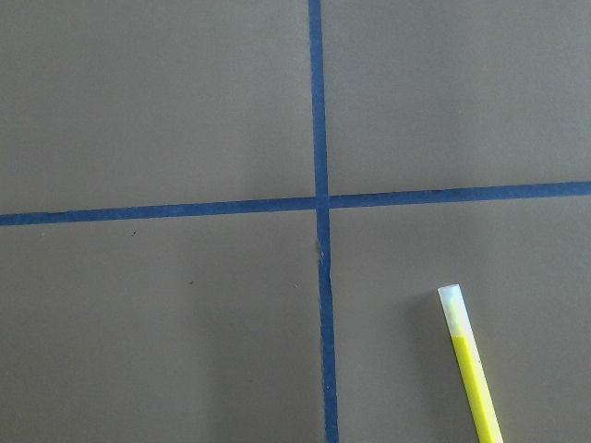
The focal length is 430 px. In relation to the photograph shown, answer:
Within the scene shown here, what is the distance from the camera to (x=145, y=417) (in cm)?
34.9

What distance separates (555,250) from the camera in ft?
1.04

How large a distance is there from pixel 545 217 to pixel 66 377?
406 mm

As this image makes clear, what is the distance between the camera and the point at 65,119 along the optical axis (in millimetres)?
375

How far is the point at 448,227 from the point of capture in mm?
327

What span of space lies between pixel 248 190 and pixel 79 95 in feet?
0.58

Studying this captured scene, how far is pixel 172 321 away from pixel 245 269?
2.95 inches

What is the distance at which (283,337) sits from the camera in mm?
339

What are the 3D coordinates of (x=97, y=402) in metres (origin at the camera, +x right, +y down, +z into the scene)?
(-0.166, 0.152, 0.355)

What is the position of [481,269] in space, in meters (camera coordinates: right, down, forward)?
(0.140, 0.038, 0.322)

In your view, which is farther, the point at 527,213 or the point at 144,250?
the point at 144,250

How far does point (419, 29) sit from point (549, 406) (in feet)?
0.99

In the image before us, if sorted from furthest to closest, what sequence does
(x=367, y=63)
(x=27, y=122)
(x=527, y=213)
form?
1. (x=27, y=122)
2. (x=367, y=63)
3. (x=527, y=213)

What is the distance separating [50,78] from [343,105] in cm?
26.2

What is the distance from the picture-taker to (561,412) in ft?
1.01

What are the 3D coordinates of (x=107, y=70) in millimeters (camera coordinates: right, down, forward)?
(-165, -131, 373)

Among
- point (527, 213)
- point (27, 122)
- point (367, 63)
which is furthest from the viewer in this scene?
point (27, 122)

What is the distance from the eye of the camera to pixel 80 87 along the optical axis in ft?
1.23

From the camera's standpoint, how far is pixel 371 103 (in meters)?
0.34

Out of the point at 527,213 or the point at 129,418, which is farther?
the point at 129,418

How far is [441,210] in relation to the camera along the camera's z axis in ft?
1.08

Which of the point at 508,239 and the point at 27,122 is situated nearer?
the point at 508,239

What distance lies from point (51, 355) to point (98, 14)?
30.0 cm
